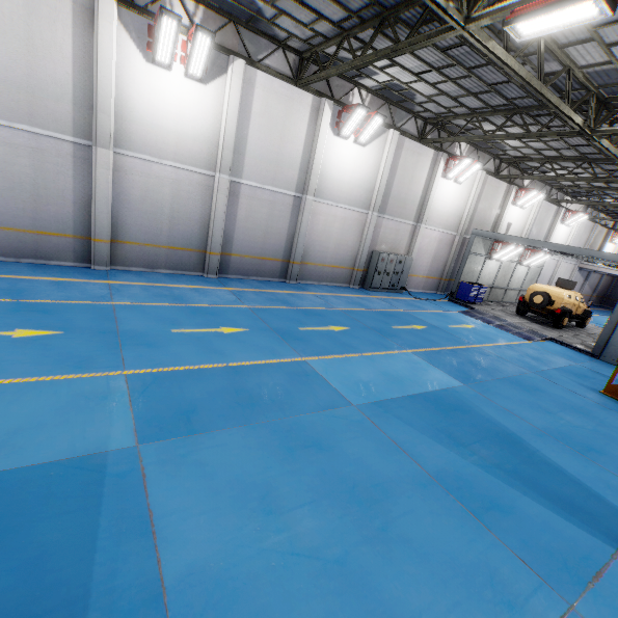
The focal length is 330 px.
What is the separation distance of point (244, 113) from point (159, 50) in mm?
3242

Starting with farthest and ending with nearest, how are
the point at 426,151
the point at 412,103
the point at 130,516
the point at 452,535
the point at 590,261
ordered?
the point at 590,261, the point at 426,151, the point at 412,103, the point at 452,535, the point at 130,516

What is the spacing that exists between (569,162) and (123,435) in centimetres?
2513

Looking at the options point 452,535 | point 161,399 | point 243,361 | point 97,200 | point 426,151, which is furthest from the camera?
point 426,151

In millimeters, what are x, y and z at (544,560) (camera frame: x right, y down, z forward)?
(3042, 3251, 4223)

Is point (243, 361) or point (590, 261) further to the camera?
point (590, 261)

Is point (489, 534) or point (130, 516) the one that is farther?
point (489, 534)

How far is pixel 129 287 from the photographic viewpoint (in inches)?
425

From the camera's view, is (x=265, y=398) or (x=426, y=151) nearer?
(x=265, y=398)

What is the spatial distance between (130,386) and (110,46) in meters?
10.5

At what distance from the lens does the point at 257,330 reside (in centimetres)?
957

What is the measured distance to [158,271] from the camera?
43.2 feet

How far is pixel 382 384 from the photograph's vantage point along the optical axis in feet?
26.3

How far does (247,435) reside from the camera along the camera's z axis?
5273mm

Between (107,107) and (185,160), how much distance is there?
2.66m

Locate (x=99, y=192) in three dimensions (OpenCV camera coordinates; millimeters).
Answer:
(-6986, -3850, 11129)

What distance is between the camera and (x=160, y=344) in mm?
7559

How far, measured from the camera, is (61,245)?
37.0ft

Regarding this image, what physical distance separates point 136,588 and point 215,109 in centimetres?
1364

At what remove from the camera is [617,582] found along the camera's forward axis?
4148 mm

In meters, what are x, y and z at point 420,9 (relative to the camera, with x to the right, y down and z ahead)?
(2.99, -8.02, 9.16)

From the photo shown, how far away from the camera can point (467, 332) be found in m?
14.5

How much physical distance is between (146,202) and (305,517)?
1188 cm
